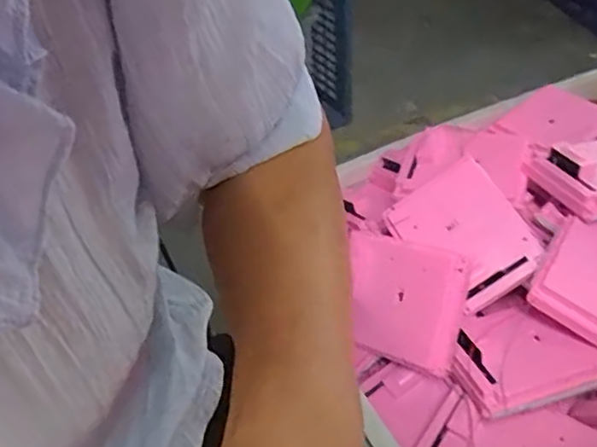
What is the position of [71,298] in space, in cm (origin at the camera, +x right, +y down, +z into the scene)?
(-8.1, 2.7, 21.8)

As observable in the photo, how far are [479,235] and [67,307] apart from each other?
52.7cm

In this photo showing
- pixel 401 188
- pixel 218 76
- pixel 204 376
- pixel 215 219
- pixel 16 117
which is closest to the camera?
pixel 16 117

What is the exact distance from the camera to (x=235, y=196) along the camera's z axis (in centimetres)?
31.1

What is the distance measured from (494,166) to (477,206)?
10.8 centimetres

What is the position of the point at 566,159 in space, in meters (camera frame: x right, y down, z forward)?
(0.313, -0.074, 0.683)

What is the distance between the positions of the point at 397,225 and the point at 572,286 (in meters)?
0.21

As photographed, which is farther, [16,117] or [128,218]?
[128,218]

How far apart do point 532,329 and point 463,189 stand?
0.17 metres

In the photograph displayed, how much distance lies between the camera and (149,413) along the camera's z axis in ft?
1.11

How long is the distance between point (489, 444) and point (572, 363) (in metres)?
0.12

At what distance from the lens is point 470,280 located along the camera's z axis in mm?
631

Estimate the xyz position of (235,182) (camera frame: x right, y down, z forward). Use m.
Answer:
(-0.033, -0.021, 0.313)

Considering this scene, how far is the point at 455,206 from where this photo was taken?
0.69 m

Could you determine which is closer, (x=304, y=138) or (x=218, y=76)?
(x=218, y=76)

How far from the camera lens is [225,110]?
25.5 cm

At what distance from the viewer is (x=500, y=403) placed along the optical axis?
1.843 ft

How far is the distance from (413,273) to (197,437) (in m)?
0.35

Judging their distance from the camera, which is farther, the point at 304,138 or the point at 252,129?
the point at 304,138

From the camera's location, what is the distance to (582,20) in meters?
2.03

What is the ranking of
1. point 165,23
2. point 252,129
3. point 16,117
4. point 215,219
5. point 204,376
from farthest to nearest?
point 204,376 > point 215,219 > point 252,129 > point 165,23 > point 16,117

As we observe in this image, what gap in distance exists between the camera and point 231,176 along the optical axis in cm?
32.1

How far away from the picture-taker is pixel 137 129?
23.9 cm
